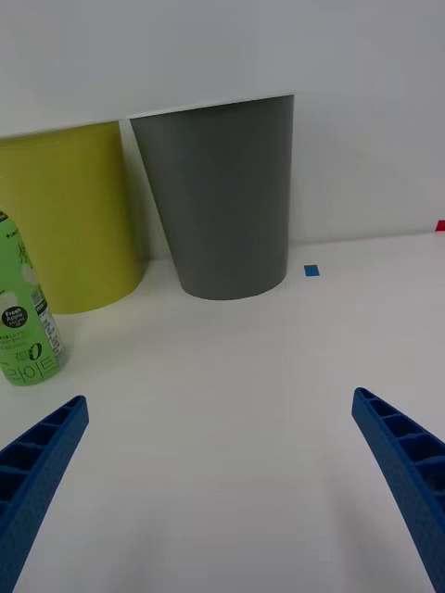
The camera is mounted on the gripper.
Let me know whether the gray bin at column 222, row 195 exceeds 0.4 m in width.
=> no
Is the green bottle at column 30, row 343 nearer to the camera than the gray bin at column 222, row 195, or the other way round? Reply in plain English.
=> In this photo, of the gray bin at column 222, row 195 and the green bottle at column 30, row 343, the one closer to the camera is the green bottle.
